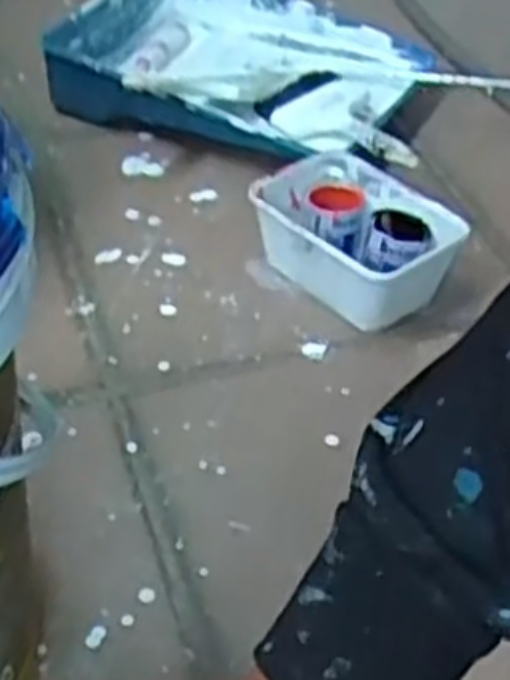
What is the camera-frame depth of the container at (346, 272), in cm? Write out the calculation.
Edges: (254, 181), (436, 292)
Actual size across the line of sight ≈ 18.9 cm
Size in pixels = √((436 − 254)² + (292 − 181)²) = 213 px
Focal length ≈ 1100 px
Distance = focal length × actual size ÷ size in pixels = 1100 × 18.9 ÷ 213 = 97.6 cm
